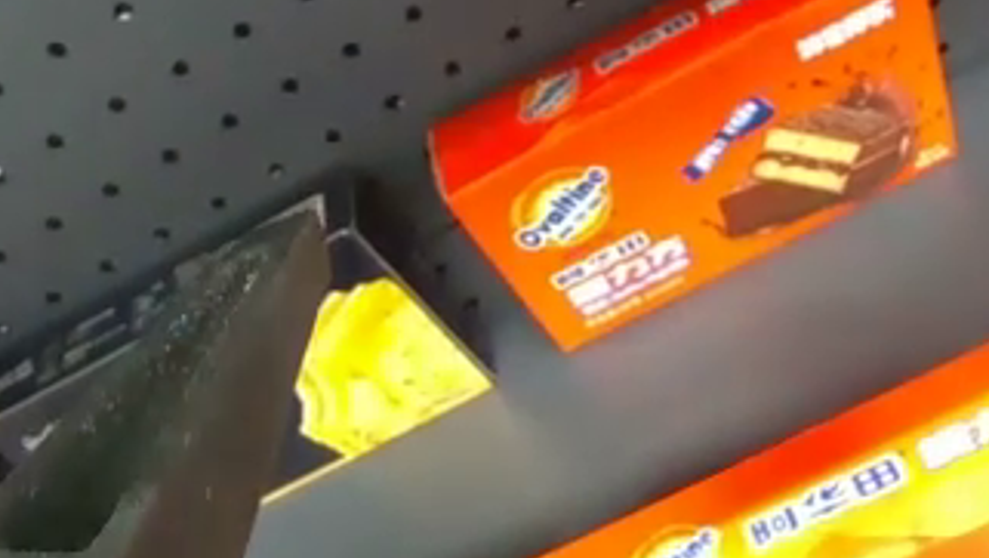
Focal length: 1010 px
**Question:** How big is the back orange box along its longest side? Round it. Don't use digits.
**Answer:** Seven inches.

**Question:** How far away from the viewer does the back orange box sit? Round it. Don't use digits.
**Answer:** Fourteen inches.

